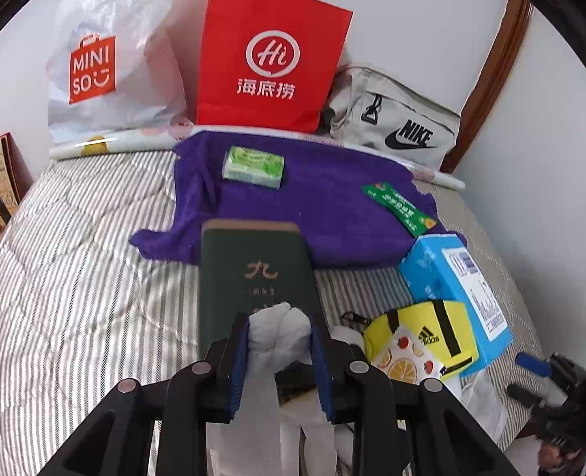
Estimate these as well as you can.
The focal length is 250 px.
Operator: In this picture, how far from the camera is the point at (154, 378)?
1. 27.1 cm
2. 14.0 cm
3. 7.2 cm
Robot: 2.
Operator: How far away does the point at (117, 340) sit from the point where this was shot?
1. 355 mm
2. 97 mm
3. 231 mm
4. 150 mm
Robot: 4.
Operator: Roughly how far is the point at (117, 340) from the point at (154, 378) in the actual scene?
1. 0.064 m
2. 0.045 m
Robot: 2.
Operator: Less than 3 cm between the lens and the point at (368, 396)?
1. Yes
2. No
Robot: 2.
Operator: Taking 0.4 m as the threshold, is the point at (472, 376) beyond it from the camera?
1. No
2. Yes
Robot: 1.
